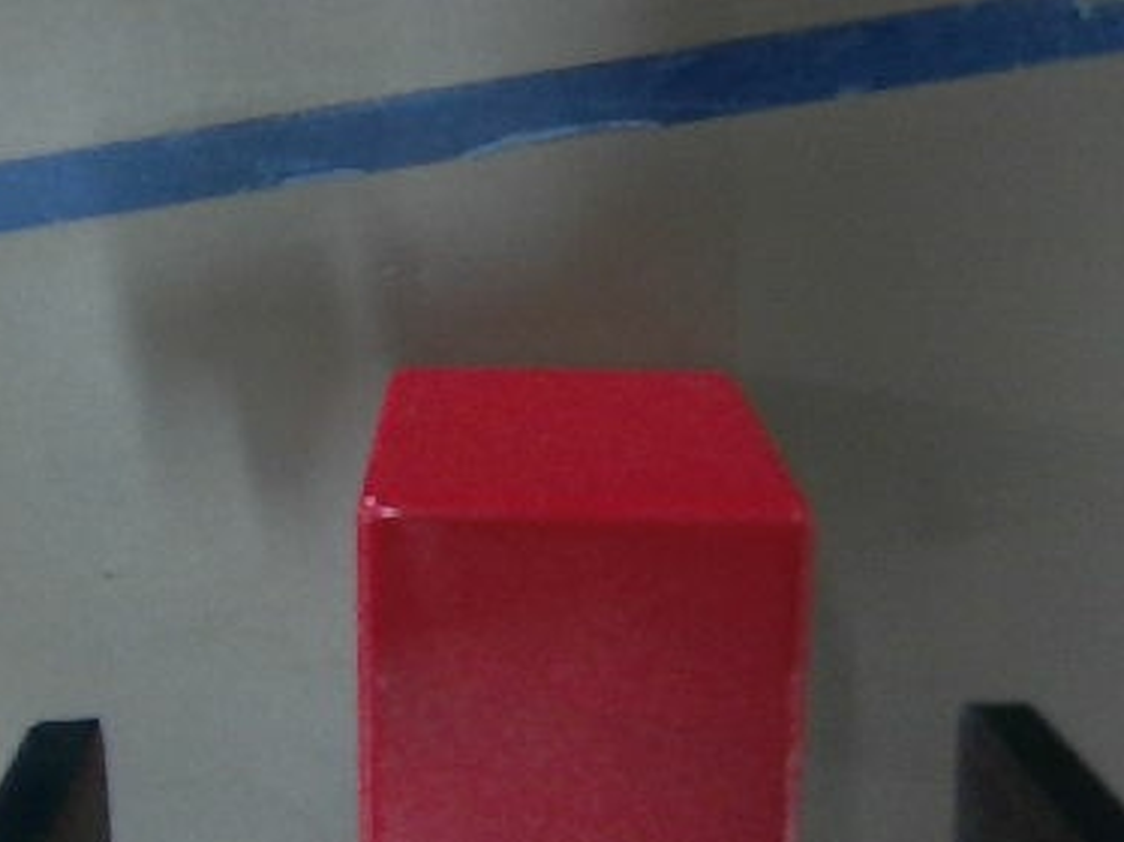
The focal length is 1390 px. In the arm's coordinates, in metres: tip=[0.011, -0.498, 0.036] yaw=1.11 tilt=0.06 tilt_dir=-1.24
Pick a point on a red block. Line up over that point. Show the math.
Red block: pixel (581, 539)
Spot straight below the gripper: (521, 743)
Offset right in the image ≈ 0.006 m
Offset up in the image ≈ 0.028 m
Image right, in the arm's axes = (cos(yaw), sin(yaw)) = (cos(1.11), sin(1.11)) = (0.445, 0.896)
Image up, in the arm's axes = (-sin(yaw), cos(yaw)) = (-0.896, 0.445)
Move = offset right × image right + offset up × image up = 0.006 × (0.445, 0.896) + 0.028 × (-0.896, 0.445) = (-0.022, 0.018) m
Goal = tip + move = (0.011, -0.498) + (-0.022, 0.018) = (-0.011, -0.480) m
Distance to move = √((-0.022)² + 0.018²) = 0.028 m
Lined up already (within 0.02 m)? 0.028 ≥ 0.02, so no
